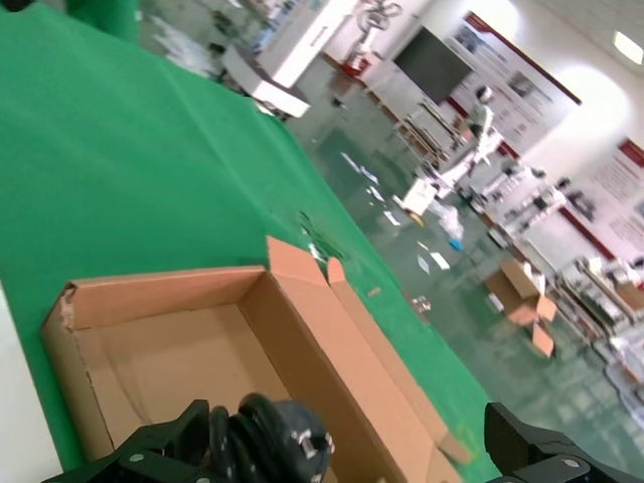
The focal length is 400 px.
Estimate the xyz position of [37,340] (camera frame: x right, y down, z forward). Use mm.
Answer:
(-180, 61, 245)

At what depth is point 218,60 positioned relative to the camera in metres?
3.255

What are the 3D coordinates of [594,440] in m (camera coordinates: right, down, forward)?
(2.304, 1.674, 3.325)

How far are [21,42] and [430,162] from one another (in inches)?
235.33

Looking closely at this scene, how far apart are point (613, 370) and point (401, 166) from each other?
12.937 feet

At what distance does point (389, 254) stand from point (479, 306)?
127.0cm

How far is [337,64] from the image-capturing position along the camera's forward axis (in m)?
6.603

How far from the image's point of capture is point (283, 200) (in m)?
0.617

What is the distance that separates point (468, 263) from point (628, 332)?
283.1 centimetres

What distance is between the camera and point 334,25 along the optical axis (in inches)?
110.97

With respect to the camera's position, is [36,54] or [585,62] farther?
[585,62]

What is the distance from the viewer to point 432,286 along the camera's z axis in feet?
10.255

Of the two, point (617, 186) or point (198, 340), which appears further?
point (617, 186)

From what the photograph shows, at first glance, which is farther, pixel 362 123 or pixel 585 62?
pixel 585 62

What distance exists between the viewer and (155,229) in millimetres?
387

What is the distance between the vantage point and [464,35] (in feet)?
21.251

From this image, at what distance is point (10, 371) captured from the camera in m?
0.222

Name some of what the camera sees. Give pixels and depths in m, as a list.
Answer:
- box floor [161,361]: 0.294 m
